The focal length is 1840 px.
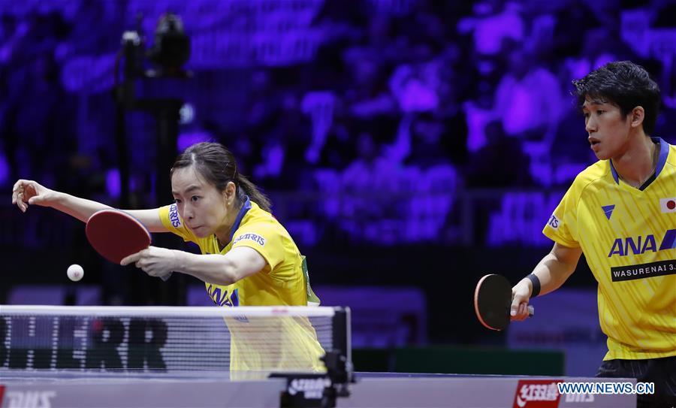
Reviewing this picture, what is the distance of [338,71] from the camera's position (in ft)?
80.1

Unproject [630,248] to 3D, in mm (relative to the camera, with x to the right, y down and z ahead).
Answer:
(1202, 182, 7551)

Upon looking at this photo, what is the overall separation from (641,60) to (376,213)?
3.78m

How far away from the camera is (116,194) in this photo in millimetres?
24578

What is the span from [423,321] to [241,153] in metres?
4.69

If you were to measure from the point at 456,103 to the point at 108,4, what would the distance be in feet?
20.4

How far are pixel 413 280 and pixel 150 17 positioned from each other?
7.68 meters

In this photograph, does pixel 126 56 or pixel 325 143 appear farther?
pixel 325 143

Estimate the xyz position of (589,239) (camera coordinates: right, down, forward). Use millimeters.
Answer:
(1066, 150, 7801)

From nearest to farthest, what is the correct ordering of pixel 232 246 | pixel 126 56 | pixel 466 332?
pixel 232 246 < pixel 126 56 < pixel 466 332

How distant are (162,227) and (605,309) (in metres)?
2.22

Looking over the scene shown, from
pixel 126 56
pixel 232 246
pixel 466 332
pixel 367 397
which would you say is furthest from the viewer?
pixel 466 332

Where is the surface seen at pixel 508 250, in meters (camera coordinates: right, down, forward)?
(1.84, 0.50, 19.92)

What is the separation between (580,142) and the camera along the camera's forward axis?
2189 cm

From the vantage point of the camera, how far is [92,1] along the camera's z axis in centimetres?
2691

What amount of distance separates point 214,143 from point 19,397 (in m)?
3.04

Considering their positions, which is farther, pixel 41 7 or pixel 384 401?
pixel 41 7

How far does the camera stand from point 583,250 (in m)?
7.99

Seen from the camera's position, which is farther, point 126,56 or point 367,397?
point 126,56

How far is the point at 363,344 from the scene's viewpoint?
2094 centimetres

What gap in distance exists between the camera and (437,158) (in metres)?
22.7

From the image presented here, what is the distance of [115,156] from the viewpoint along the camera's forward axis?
2516 cm

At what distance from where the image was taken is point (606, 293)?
25.2ft
